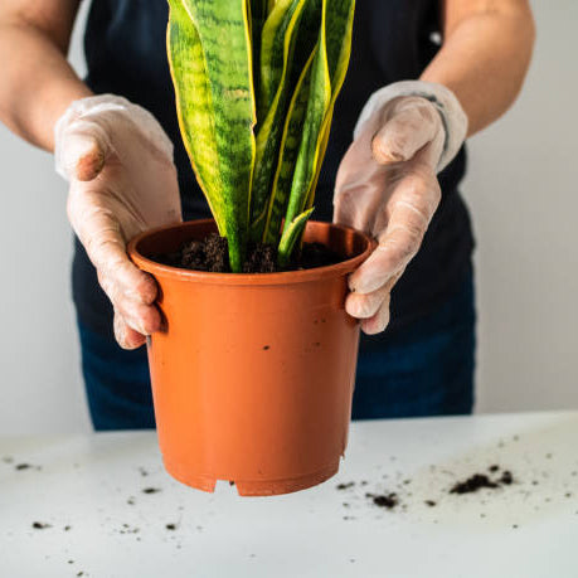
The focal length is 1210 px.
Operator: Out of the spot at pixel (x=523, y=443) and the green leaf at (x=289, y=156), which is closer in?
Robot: green leaf at (x=289, y=156)
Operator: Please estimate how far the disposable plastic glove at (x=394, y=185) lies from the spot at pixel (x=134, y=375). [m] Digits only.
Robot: 0.397
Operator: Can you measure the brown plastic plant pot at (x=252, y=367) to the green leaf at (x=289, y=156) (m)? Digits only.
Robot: 0.139
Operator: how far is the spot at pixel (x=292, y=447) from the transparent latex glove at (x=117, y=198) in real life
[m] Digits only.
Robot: 0.219
